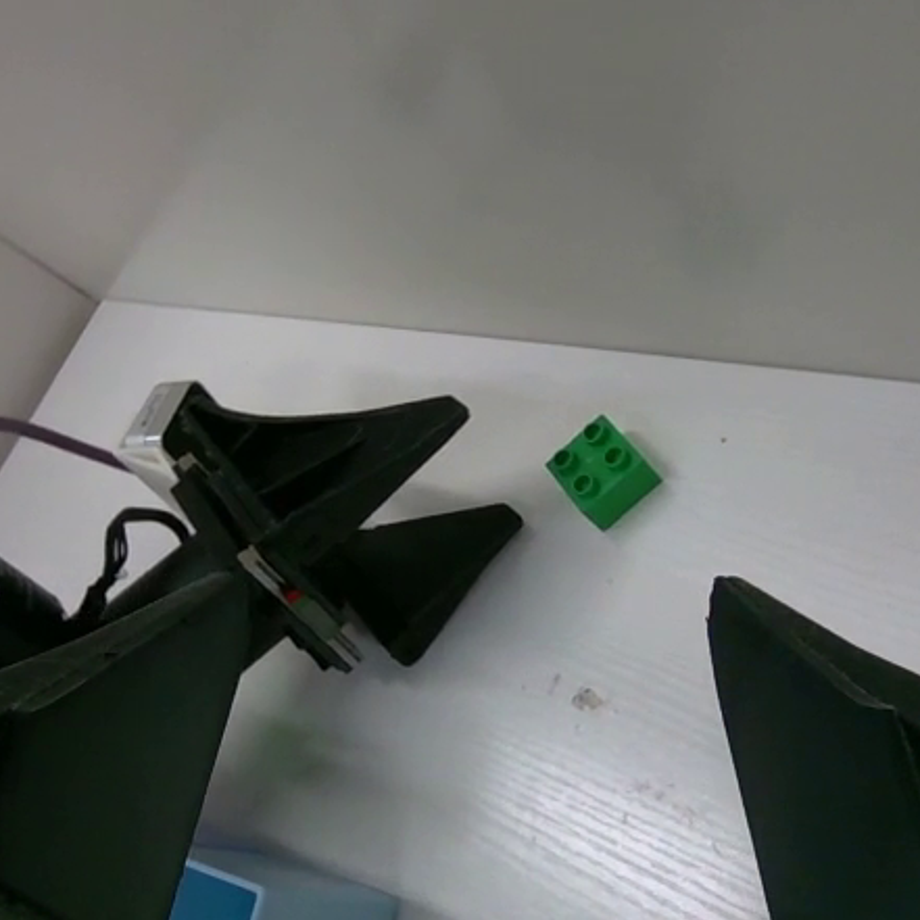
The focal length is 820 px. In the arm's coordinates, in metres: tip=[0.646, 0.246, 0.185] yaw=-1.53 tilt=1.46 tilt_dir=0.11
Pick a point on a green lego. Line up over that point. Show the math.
Green lego: pixel (601, 472)
Going straight down, the gripper lands at: (742, 774)
Gap right in the image ≈ -0.031 m
Gap up in the image ≈ 0.113 m
Image right, in the arm's axes = (cos(yaw), sin(yaw)) = (cos(-1.53), sin(-1.53)) = (0.041, -0.999)
Image up, in the arm's axes = (-sin(yaw), cos(yaw)) = (0.999, 0.041)
Move = gap right × image right + gap up × image up = -0.031 × (0.041, -0.999) + 0.113 × (0.999, 0.041) = (0.112, 0.036) m
Goal = tip + move = (0.646, 0.246) + (0.112, 0.036) = (0.758, 0.282) m
Length of the move = √(0.112² + 0.036²) = 0.118 m
Lined up to begin with (within 0.02 m)? 0.118 ≥ 0.02, so no
